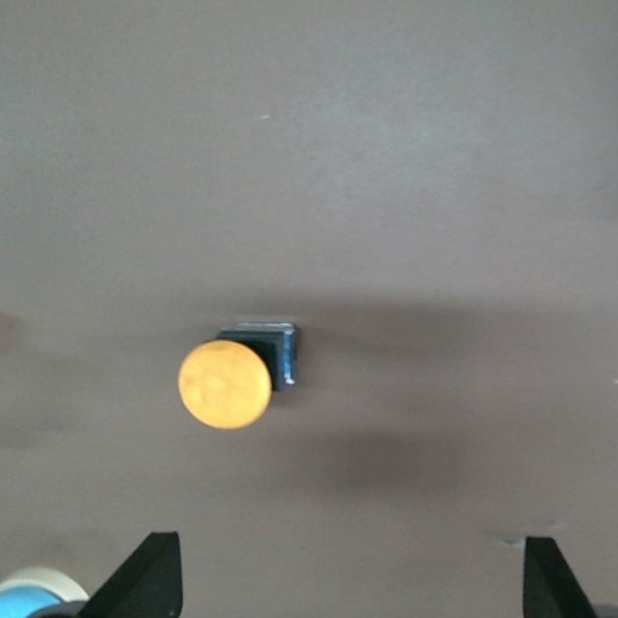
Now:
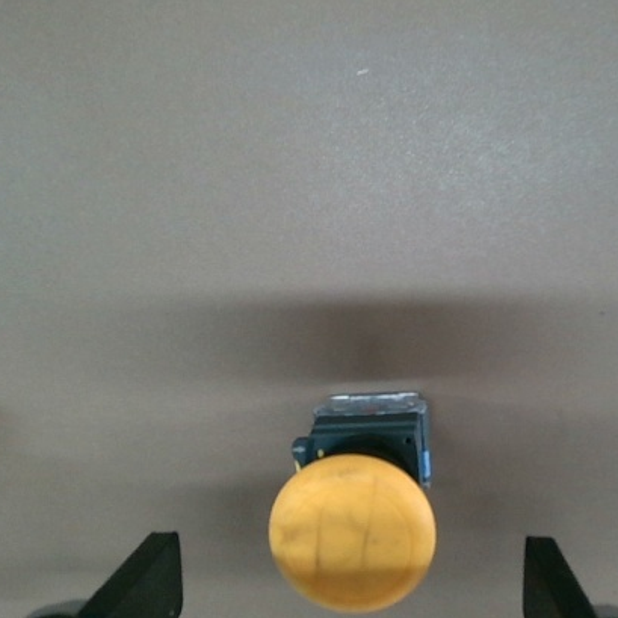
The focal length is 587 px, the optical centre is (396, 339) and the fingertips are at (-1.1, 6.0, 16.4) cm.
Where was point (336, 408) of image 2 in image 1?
[237, 328]
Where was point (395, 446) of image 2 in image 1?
[262, 347]
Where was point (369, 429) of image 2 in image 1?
[251, 338]
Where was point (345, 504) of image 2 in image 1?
[219, 365]
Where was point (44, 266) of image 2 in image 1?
[52, 227]
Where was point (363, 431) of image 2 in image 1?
[247, 338]
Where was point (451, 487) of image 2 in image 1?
[311, 385]
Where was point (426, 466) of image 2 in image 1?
[285, 363]
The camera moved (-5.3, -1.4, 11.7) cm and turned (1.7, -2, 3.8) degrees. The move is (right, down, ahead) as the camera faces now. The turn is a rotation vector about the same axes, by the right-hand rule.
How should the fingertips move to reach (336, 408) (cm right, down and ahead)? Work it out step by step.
Same point in image 1: (237, 328)
Lens distortion: small
With the camera's turn undone = (237, 328) rotated by (-1.7, 2, -3.8) degrees = (259, 355)
Disparity in x = 259 - 336 = -77 px
Pixels from centre = 259 - 396 = -137 px
Depth = (focal length * move right - pixels from centre * move ahead) / disparity = (587 * (-5.3) - (-137) * 11.7) / (-77) = (-3111.1 - (-1602.9)) / (-77) = -1508.2 / (-77) = 19.6 cm
Right of the camera = (x - centre x) * depth / focal length = (336 - 396) * 19.6 / 587 = -2.0 cm
Down from the camera = (y - centre y) * depth / focal length = (408 - 339) * 19.6 / 587 = 2.3 cm
From the fingertips = (right, down, depth) - fingertips = (-2.0, 2.3, 19.6) - (-1.1, 6.0, 16.4) = (-0.9, -3.7, 3.2) cm
If I closed now, would that point be between the fingertips? no
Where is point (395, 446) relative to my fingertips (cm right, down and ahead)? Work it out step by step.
Same point in image 1: (262, 347)
Lens distortion: small
With the camera's turn undone = (262, 347) rotated by (-1.7, 2, -3.8) degrees = (285, 372)
Disparity in x = 285 - 395 = -110 px
Pixels from centre = 285 - 396 = -111 px
Depth = (focal length * move right - pixels from centre * move ahead) / disparity = (587 * (-5.3) - (-111) * 11.7) / (-110) = (-3111.1 - (-1298.7)) / (-110) = -1812.4 / (-110) = 16.5 cm
Right of the camera = (x - centre x) * depth / focal length = (395 - 396) * 16.5 / 587 = 0.0 cm
Down from the camera = (y - centre y) * depth / focal length = (446 - 339) * 16.5 / 587 = 3.0 cm
From the fingertips = (right, down, depth) - fingertips = (0.0, 3.0, 16.5) - (-1.1, 6.0, 16.4) = (1.1, -3.0, 0.1) cm
If I closed now, would that point be between the fingertips? no
